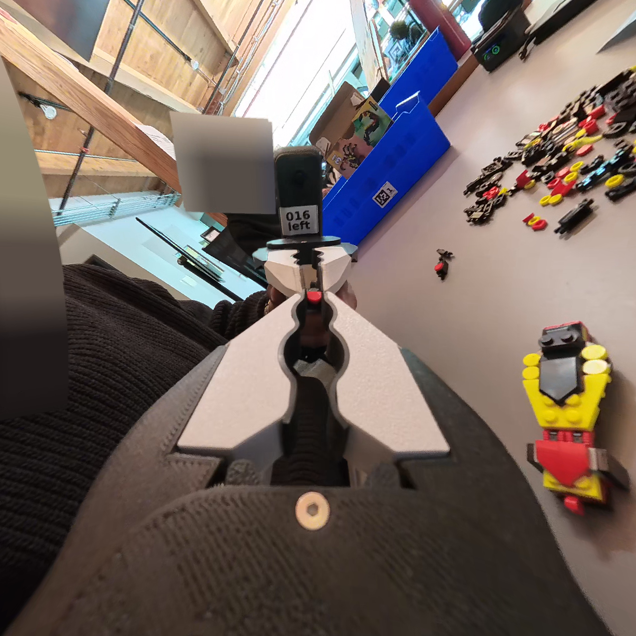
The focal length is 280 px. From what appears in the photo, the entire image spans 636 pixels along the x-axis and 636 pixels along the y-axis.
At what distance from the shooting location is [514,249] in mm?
223

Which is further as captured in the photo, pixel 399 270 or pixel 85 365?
pixel 399 270

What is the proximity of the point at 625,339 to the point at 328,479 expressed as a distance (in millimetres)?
192

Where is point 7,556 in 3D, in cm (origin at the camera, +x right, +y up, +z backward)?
(-13.5, -10.4, -12.0)

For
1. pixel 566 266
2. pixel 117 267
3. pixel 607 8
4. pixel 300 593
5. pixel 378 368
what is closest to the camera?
pixel 300 593

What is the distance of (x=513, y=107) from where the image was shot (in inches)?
15.03

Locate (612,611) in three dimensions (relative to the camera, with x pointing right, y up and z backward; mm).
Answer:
(96, -96, -92)

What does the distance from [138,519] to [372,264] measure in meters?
0.445

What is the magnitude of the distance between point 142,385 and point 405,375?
8.84 inches

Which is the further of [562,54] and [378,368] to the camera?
[562,54]

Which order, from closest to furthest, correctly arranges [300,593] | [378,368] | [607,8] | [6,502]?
1. [300,593]
2. [378,368]
3. [6,502]
4. [607,8]

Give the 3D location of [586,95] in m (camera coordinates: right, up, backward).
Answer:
(0.248, 0.205, -0.260)

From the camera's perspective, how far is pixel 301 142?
15.721 ft

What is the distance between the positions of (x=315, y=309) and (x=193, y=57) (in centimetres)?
614.7

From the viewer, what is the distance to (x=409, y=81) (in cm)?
72.8

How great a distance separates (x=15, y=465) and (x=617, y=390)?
0.951 feet

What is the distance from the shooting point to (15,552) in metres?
0.122

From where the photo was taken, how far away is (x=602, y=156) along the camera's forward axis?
0.203 m

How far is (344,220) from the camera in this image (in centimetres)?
56.5

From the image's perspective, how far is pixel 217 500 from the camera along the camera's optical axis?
0.051 m

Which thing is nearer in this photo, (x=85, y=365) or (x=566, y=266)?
(x=566, y=266)

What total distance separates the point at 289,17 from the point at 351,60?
1.304m

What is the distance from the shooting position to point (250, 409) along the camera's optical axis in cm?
7.3
